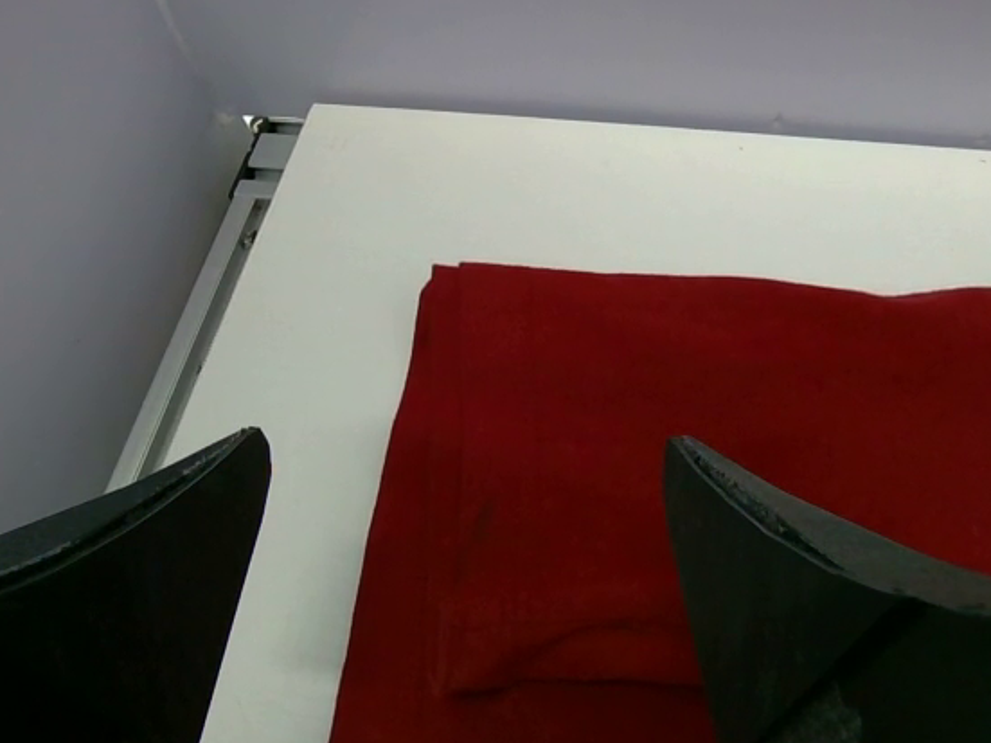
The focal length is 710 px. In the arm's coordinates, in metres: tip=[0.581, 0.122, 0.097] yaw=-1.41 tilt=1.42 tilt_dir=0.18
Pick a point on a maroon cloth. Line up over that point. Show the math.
Maroon cloth: pixel (518, 576)
Going straight down, the gripper lands at: (492, 548)
Error right in the picture ≈ 0.008 m
Error up in the picture ≈ -0.008 m
Picture right, in the arm's axes = (cos(yaw), sin(yaw)) = (cos(-1.41), sin(-1.41)) = (0.160, -0.987)
Picture up, in the arm's axes = (-sin(yaw), cos(yaw)) = (0.987, 0.160)
Move = error right * picture right + error up * picture up = 0.008 * (0.160, -0.987) + (-0.008) * (0.987, 0.160) = (-0.007, -0.009) m
Goal = tip + move = (0.581, 0.122) + (-0.007, -0.009) = (0.574, 0.113) m
Length of the move = sqrt((-0.007)^2 + (-0.009)^2) = 0.011 m
Lined up to begin with (within 0.02 m)? 0.011 < 0.02, so yes
